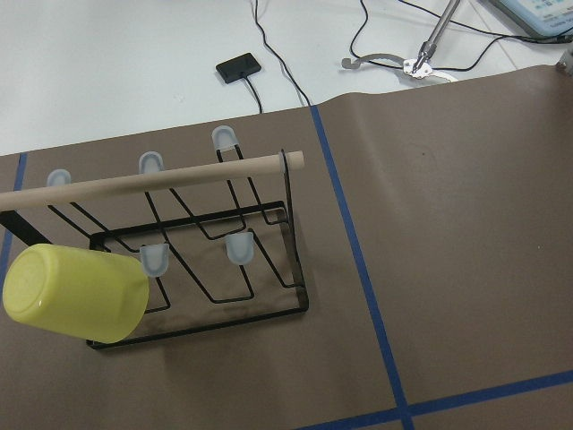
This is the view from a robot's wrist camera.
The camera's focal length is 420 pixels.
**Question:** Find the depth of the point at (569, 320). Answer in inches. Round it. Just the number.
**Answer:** 17

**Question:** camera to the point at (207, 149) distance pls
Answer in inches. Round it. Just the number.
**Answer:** 22

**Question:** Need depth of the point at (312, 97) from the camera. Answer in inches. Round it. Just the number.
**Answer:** 29

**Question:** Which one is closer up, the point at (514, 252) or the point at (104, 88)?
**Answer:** point at (514, 252)

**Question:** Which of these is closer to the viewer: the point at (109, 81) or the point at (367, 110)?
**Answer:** point at (367, 110)

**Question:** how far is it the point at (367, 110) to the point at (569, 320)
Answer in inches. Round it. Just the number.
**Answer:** 13

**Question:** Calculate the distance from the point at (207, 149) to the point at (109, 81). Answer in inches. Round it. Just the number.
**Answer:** 14

